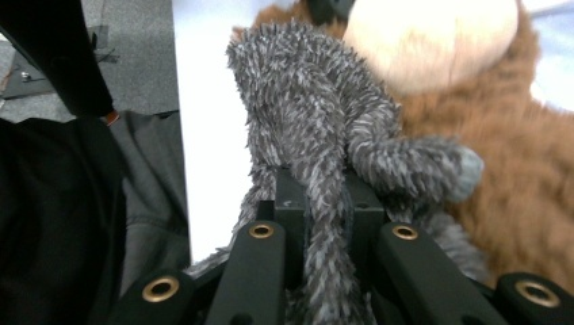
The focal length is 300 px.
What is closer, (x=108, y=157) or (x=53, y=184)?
(x=53, y=184)

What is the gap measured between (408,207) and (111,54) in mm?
1401

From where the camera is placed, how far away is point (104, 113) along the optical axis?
0.45 meters

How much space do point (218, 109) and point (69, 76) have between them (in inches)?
12.01

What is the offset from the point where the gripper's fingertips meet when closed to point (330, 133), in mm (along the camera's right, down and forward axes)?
(5, -16, -21)

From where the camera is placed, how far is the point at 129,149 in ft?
1.05

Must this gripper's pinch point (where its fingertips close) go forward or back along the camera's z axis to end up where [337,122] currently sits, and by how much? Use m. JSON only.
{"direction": "back", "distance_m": 0.018}

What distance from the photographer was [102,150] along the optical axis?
305mm

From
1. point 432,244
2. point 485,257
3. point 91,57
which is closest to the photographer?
point 432,244

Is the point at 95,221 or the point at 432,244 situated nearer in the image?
the point at 432,244

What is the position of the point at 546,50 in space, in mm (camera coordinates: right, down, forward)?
(216, -93, 243)

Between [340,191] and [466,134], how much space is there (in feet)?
0.19

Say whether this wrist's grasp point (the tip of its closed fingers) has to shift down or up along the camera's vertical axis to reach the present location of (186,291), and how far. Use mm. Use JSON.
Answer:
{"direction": "down", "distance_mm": 19}

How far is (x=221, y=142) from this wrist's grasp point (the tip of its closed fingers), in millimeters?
109

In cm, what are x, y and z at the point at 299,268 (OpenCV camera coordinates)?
(0.3, 2.8, 7.8)

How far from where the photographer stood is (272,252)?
0.210ft

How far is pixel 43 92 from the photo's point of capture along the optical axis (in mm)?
1084

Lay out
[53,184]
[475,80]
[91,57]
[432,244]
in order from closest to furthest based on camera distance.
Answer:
[432,244] < [475,80] < [53,184] < [91,57]

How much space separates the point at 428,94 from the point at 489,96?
0.073 ft

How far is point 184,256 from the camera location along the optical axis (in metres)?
0.28

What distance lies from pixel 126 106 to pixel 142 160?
35.06 inches

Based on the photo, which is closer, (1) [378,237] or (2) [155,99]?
(1) [378,237]

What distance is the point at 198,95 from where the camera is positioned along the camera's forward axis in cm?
22.4

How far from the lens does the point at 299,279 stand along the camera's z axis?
0.08 metres

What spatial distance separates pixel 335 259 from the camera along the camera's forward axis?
0.250ft

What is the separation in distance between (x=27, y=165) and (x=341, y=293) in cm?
27.6

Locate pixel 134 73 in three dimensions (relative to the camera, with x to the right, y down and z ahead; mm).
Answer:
(-592, -345, 1139)
